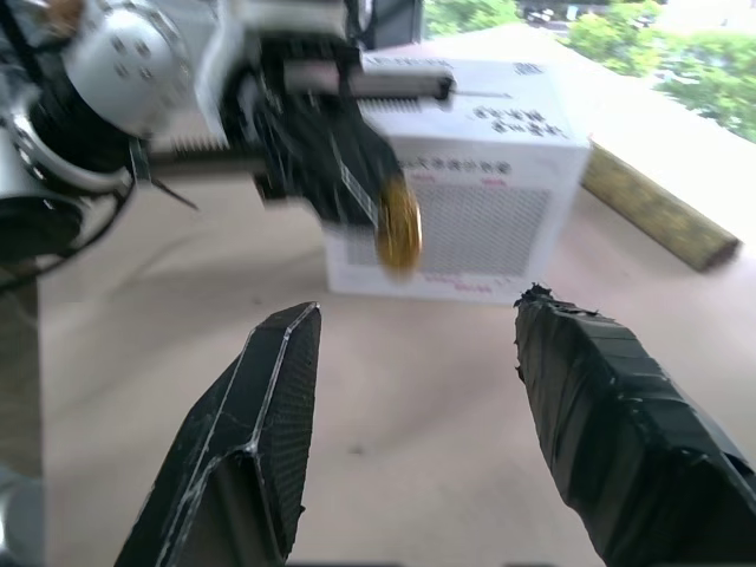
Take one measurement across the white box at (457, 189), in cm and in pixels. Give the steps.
Physical size ≈ 20.2 cm
Edges: (450, 299), (467, 62)
Size in pixels = sqrt((467 - 450)^2 + (299 - 62)^2) = 238 px
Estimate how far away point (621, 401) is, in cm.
6.4
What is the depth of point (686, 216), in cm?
43.7
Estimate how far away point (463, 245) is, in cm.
38.4
